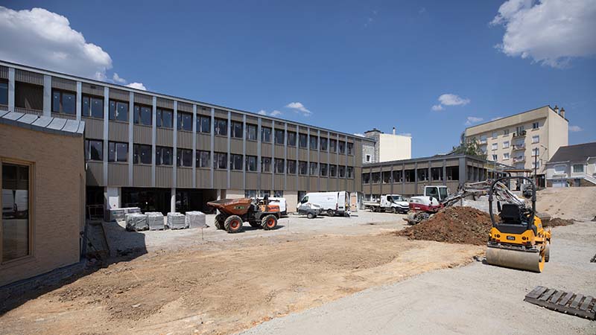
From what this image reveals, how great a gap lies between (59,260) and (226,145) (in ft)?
78.6

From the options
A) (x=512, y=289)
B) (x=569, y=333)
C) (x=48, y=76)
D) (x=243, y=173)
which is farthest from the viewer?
(x=243, y=173)

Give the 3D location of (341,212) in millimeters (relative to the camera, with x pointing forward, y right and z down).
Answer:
(30359, 4138, 4279)

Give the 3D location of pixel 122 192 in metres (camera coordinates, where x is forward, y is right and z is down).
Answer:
(27.16, -14.90, 2.12)

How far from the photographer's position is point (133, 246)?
542 inches

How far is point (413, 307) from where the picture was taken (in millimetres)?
5977

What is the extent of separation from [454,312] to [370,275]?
2.98 metres

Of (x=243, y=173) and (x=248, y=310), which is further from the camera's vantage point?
(x=243, y=173)

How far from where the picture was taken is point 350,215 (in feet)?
105

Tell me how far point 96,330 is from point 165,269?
4.21 metres

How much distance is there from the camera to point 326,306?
19.8ft

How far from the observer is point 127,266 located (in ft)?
31.7

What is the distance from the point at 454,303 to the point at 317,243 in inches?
325

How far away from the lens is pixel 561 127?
5900cm

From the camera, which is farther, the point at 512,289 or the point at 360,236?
the point at 360,236

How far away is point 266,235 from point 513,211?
11.4 meters

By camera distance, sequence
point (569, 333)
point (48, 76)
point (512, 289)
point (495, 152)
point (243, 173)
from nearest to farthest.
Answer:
1. point (569, 333)
2. point (512, 289)
3. point (48, 76)
4. point (243, 173)
5. point (495, 152)

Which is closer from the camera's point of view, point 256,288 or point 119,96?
point 256,288

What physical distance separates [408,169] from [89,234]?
3635 centimetres

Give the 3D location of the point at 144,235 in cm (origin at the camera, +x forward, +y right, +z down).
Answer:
(1681, -809, 358)

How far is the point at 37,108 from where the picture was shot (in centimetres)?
2250

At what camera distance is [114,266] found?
9.62m

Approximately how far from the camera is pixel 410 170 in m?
42.1
